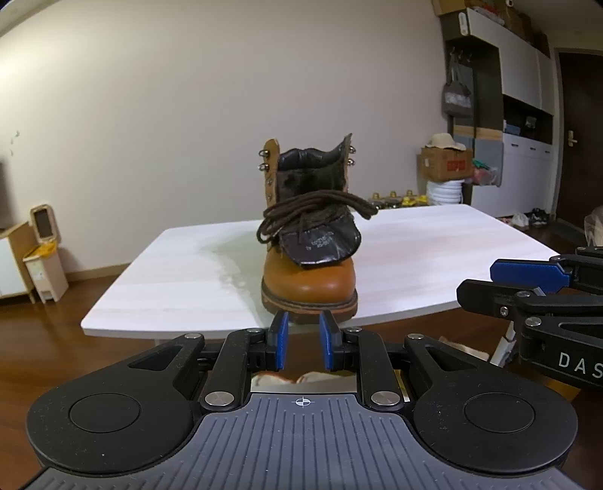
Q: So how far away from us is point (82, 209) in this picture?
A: 62.3 inches
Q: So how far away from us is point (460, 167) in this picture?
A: 74.2 inches
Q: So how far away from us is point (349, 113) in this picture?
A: 71.4 inches
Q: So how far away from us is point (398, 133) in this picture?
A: 76.9 inches
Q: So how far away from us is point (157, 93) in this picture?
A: 56.9 inches
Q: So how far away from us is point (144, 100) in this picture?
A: 56.6 inches
